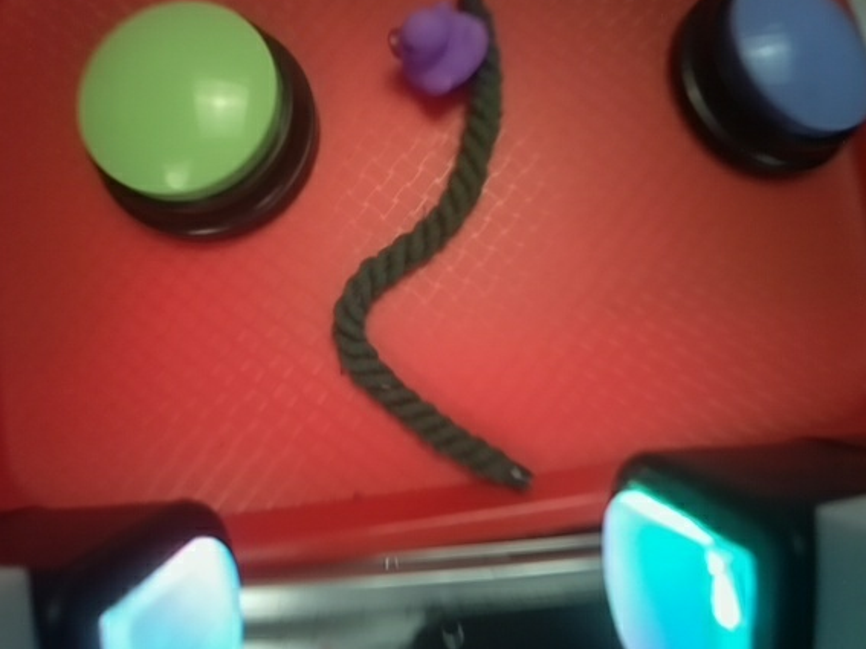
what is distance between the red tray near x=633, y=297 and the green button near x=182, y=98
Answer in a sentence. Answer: I'd say 18.0 cm.
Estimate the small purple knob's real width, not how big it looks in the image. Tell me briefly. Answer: Approximately 3.2 cm.
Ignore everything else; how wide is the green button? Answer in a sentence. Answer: I'd estimate 7.0 cm.
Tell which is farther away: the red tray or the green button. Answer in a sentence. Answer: The red tray is further away.
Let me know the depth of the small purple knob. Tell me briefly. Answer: Close to 17.5 cm.
